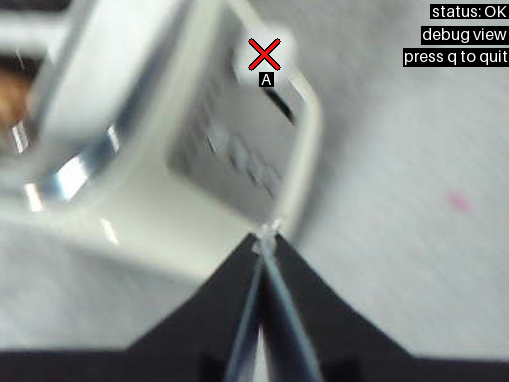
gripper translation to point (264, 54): 0.4 cm left, then 1.4 cm up, then 13.6 cm forward.
